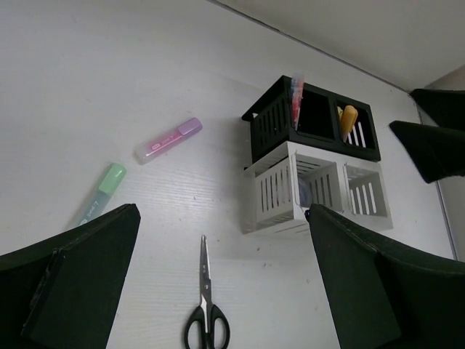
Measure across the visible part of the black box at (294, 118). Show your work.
Actual span ≈ 22.3 cm
Opposite edges: (243, 119), (372, 118)
Apparent span = √((372 − 243)² + (119 − 118)²) = 129 px
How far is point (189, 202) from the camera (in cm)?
42.6
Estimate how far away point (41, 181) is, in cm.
34.6
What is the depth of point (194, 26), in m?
0.537
